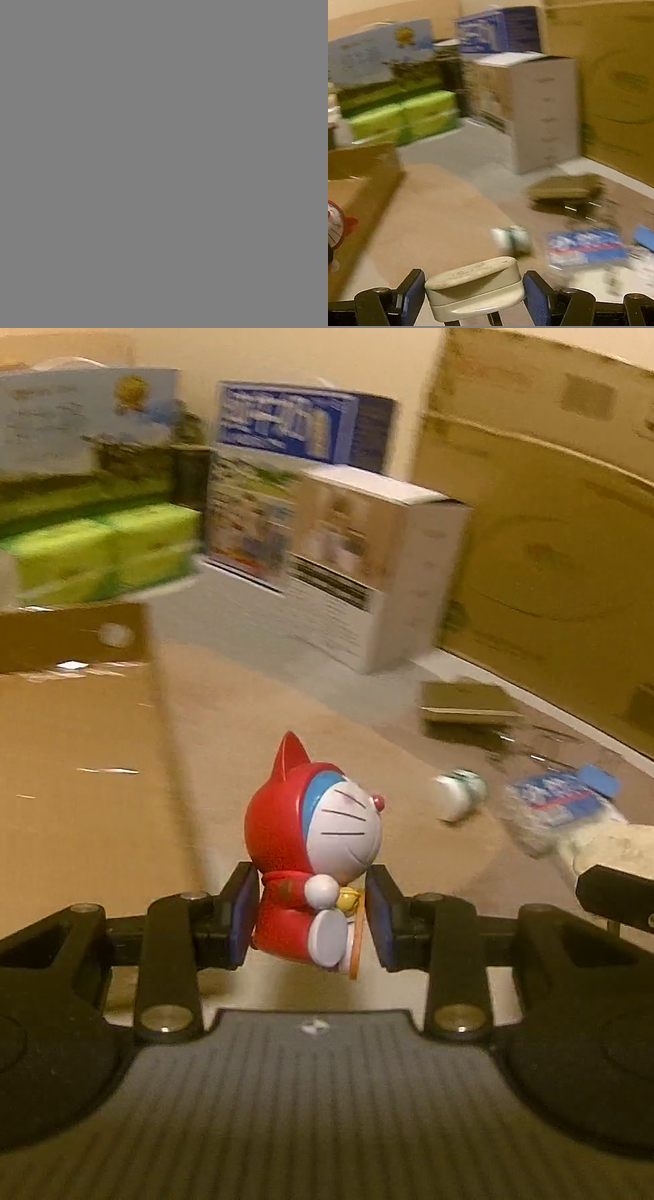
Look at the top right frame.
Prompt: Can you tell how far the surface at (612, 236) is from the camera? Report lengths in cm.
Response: 29.7 cm

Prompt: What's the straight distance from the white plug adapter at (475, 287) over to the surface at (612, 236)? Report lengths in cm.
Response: 22.1 cm

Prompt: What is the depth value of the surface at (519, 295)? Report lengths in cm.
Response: 12.3 cm

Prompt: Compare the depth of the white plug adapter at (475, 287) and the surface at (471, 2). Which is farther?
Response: the surface at (471, 2)

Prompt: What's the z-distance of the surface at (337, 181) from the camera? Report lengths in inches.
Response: 22.5 in

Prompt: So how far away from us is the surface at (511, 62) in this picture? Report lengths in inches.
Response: 17.6 in

